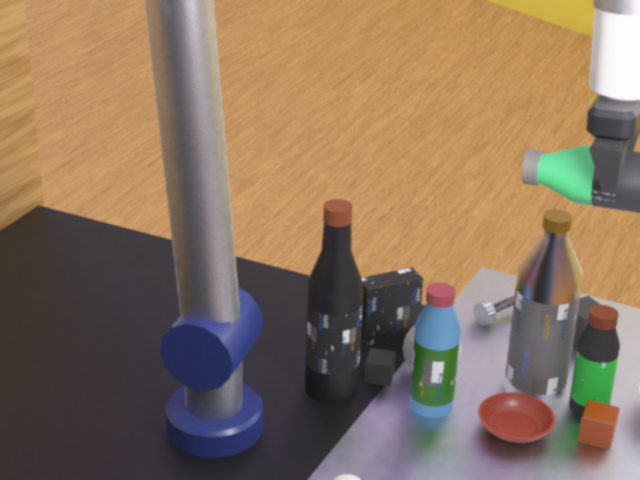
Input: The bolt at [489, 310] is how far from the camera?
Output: 1.45 meters
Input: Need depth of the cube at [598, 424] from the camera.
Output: 1.25 meters
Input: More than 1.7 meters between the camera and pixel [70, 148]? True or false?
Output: true
